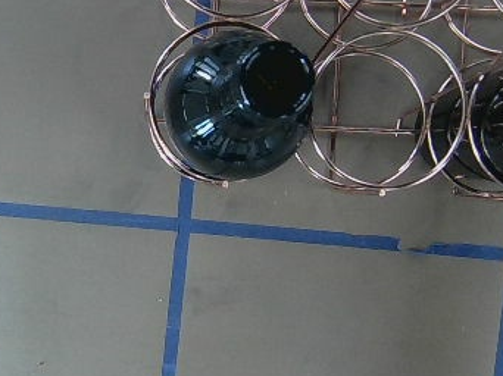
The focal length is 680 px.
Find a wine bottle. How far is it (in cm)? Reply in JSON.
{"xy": [238, 91], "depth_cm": 23.1}
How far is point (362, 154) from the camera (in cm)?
48.1
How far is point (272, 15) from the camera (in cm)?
43.3
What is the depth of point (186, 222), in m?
0.486
